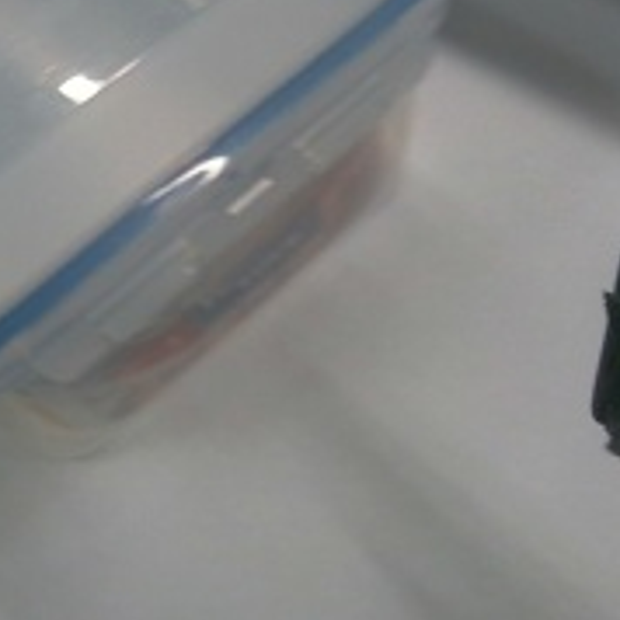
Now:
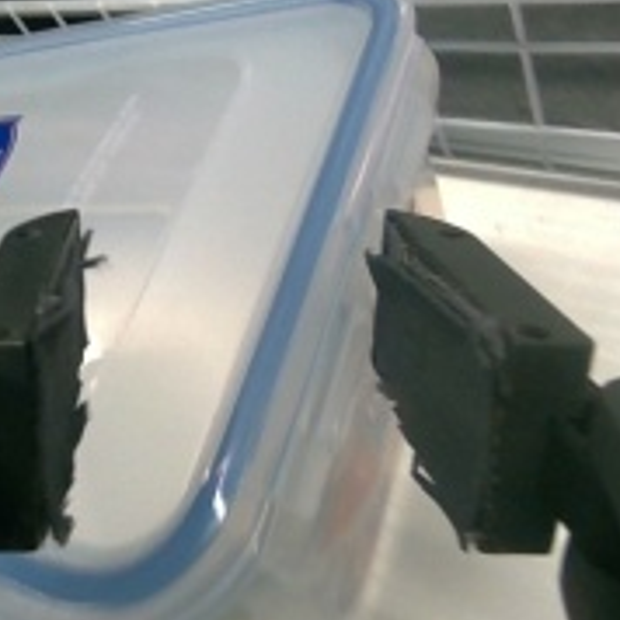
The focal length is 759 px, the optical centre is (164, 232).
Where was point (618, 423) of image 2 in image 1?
on the gripper
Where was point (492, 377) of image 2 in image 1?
on the gripper
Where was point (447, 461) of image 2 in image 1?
on the gripper
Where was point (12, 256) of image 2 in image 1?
on the gripper
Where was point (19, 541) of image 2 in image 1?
on the gripper
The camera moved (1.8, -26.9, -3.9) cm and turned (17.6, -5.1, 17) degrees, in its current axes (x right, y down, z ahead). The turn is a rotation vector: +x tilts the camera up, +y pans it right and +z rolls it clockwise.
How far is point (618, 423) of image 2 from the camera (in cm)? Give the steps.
Same point in image 1: it moves with the camera, so can't triangulate
Estimated depth ≈ 6.7 cm
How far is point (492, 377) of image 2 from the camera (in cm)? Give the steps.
Same point in image 1: it moves with the camera, so can't triangulate
Estimated depth ≈ 7.5 cm
